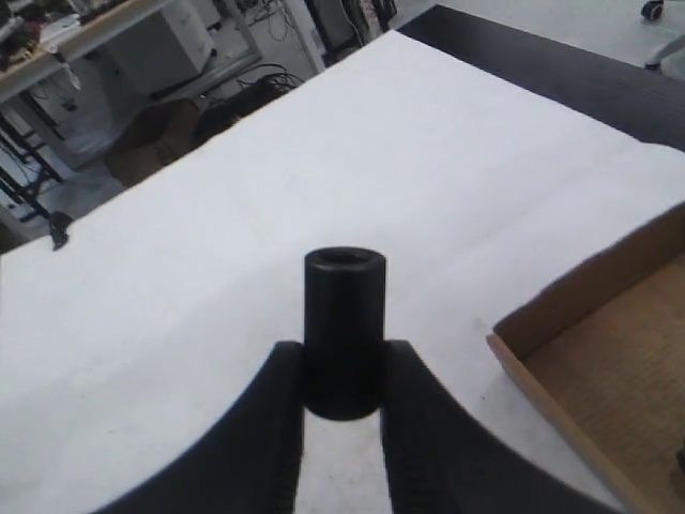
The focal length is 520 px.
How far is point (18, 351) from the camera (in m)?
0.529
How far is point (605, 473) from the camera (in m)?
0.231
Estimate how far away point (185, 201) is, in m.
0.612
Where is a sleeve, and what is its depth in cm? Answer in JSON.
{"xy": [344, 310], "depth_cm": 10.4}
